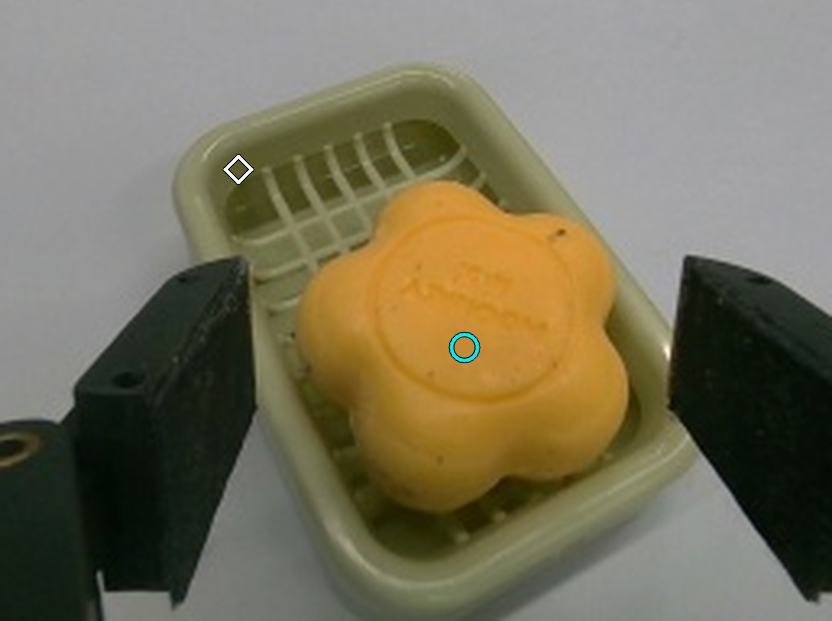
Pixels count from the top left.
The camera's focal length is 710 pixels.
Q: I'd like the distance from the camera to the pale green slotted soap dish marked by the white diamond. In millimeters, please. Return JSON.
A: {"answer_mm": 176}
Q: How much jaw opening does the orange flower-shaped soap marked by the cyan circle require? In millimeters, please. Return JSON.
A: {"answer_mm": 62}
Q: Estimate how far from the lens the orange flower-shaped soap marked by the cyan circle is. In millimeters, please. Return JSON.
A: {"answer_mm": 125}
